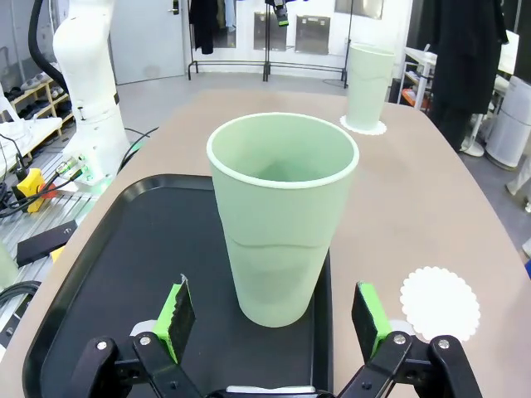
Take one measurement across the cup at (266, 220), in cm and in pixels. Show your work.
Actual size ≈ 7.2 cm
Edges: (223, 229), (344, 205)
Apparent size = √((344 − 223)² + (229 − 205)²) = 123 px
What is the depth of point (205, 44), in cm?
343.4
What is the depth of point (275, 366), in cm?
21.3
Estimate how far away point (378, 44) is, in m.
3.324
